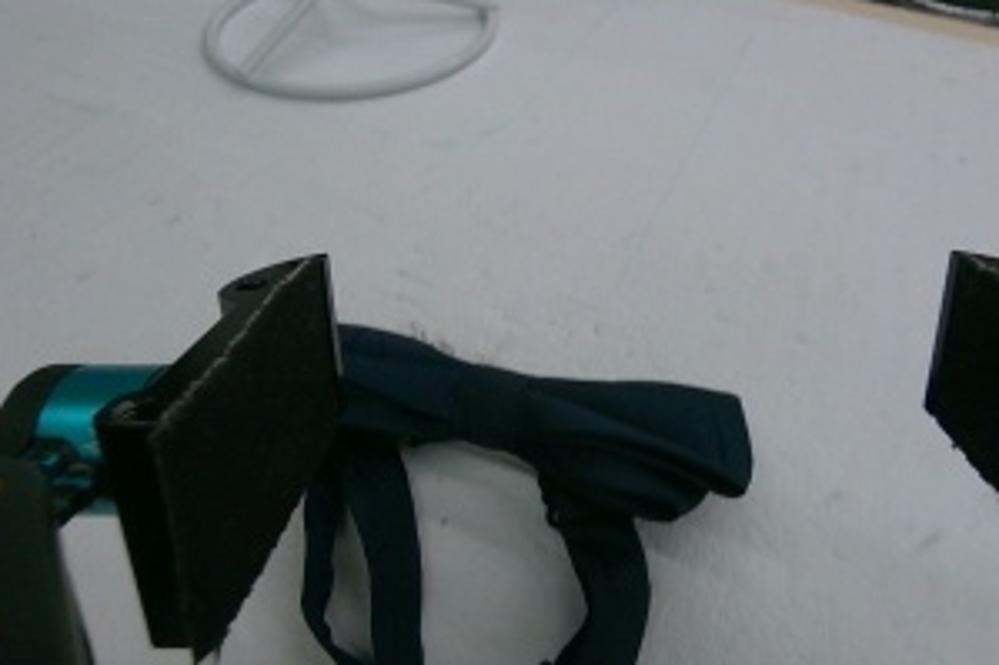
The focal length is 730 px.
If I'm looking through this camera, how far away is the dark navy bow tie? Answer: 15.4 cm
